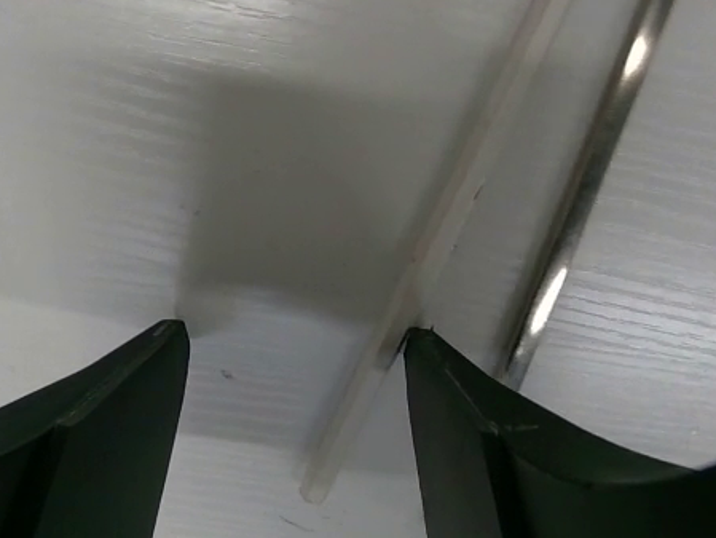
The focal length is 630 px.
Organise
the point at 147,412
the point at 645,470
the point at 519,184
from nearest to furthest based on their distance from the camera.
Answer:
the point at 645,470 < the point at 147,412 < the point at 519,184

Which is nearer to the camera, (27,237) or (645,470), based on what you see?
(645,470)

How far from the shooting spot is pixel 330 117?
0.419ft

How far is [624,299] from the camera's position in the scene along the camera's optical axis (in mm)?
148

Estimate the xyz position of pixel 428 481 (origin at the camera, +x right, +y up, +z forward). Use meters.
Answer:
(0.013, -0.039, 0.117)

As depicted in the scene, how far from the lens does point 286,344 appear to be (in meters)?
0.154

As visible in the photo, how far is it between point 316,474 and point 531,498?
0.121 metres

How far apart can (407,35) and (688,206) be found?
70 millimetres

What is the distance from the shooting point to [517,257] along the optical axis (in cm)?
14.2

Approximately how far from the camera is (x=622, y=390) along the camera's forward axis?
160 mm

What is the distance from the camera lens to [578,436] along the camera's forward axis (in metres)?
0.084

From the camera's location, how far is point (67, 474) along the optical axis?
0.078 metres

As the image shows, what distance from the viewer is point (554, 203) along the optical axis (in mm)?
137

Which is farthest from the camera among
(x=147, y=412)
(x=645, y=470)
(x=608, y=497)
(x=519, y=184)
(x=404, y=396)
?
(x=404, y=396)

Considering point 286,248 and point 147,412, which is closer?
point 147,412

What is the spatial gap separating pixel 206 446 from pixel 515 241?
0.099 meters

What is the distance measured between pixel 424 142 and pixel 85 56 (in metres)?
0.071

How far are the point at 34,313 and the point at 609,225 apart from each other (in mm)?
137

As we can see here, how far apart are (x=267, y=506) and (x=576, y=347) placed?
0.321 feet

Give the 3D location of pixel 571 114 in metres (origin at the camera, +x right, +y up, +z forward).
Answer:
(0.042, 0.031, 0.128)

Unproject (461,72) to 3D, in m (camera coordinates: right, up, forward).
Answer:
(0.020, 0.038, 0.124)

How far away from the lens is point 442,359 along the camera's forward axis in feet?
0.386
